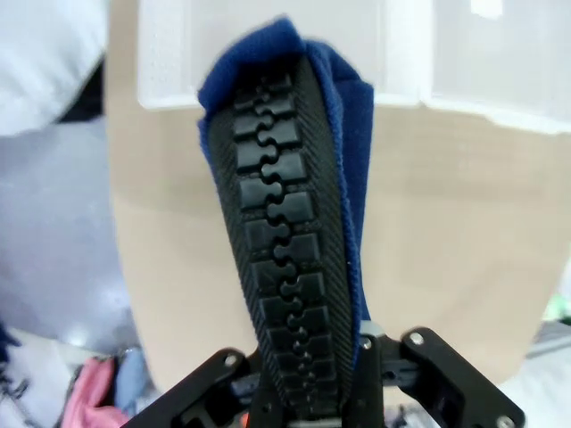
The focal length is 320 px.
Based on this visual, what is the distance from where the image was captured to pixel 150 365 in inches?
16.04

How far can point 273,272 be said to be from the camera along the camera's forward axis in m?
0.07

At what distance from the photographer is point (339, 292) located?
70 mm

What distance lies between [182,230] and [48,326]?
6.498 feet

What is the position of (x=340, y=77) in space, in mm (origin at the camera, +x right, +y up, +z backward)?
(21, 56, -117)

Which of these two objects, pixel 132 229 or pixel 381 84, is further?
pixel 132 229

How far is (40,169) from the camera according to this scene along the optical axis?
1.24 m

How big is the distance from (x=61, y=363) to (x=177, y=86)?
2310 millimetres

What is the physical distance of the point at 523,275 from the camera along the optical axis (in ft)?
1.15

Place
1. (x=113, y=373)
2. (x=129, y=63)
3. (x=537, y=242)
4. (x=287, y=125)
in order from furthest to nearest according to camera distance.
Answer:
(x=113, y=373) → (x=537, y=242) → (x=129, y=63) → (x=287, y=125)

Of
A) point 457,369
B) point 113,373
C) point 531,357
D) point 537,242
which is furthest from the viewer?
point 531,357

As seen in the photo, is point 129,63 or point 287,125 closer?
point 287,125

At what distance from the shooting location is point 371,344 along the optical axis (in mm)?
103

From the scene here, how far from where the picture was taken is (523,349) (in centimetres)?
39.5

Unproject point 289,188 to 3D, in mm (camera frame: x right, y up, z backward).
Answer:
(1, 6, -64)

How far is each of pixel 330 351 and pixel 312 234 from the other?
0.03 m

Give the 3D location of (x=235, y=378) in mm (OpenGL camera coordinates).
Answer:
(-16, -50, -93)

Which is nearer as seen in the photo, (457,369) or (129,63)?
(457,369)

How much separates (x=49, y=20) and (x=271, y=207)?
39.6 cm

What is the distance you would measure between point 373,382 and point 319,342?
2.8 centimetres

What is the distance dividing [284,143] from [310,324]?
0.04 m

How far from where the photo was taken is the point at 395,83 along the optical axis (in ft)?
0.91

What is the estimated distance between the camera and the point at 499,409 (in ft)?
0.20
